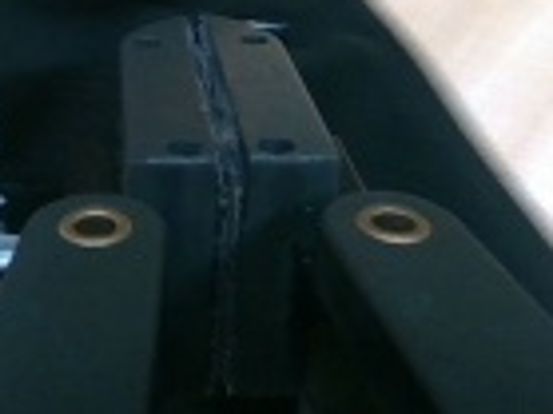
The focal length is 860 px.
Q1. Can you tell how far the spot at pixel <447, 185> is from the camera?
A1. The spot at pixel <447, 185> sits about 12.6 cm away.

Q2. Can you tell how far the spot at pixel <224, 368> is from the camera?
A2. The spot at pixel <224, 368> sits about 8.9 cm away.

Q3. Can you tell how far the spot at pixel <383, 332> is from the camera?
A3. The spot at pixel <383, 332> sits about 6.6 cm away.

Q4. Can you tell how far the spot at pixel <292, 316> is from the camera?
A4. The spot at pixel <292, 316> sits about 8.7 cm away.

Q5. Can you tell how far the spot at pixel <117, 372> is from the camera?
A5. The spot at pixel <117, 372> sits about 6.0 cm away.

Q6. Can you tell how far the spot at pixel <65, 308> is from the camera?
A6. The spot at pixel <65, 308> sits about 6.5 cm away.

